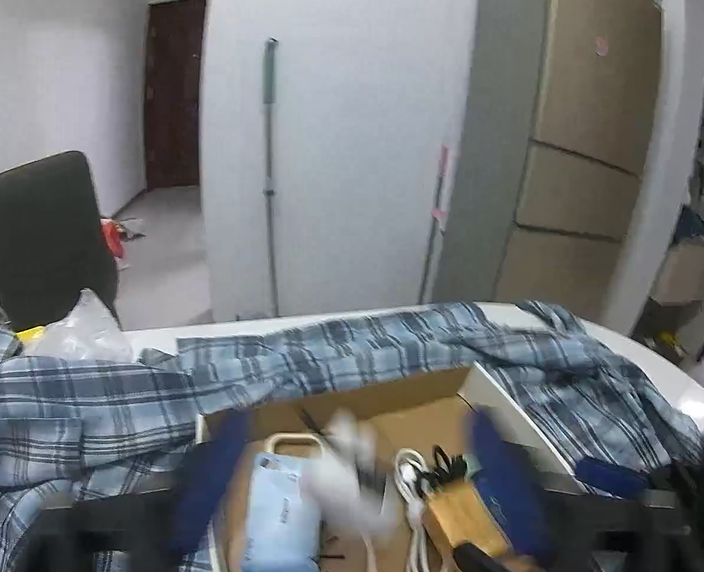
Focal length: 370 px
Measured from the camera, the tall fridge at column 567, row 151 is 85.6 centimeters away.
Straight-line distance, point column 517, row 159 to point column 378, row 258: 70.5 centimeters.
Measured from the camera, point column 186, row 84 is 308.4 centimeters away.
Looking through the camera, point column 68, row 400 is about 20.4 centimeters away.
